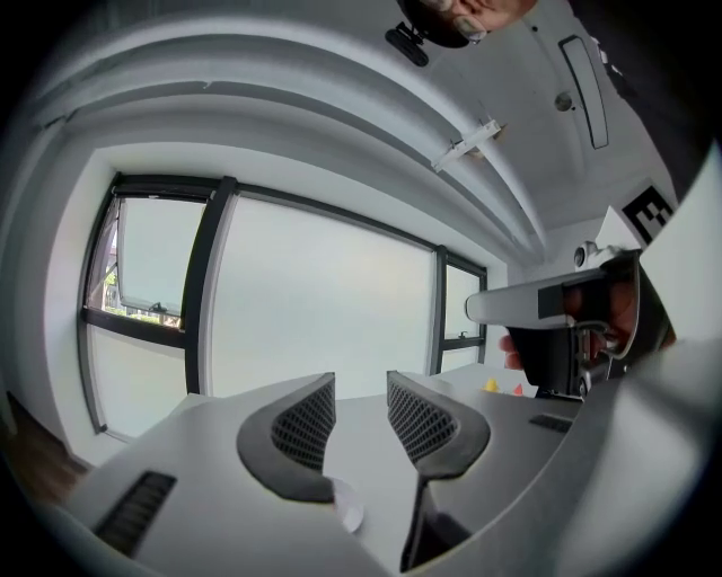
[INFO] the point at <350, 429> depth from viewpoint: 44.6 cm.
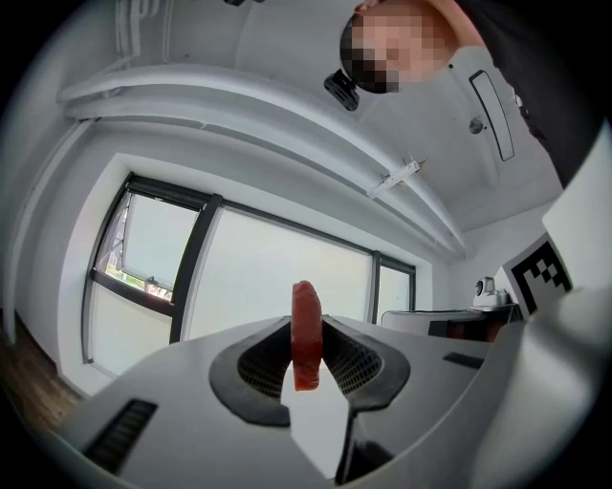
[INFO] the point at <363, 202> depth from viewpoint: 115.3 cm.
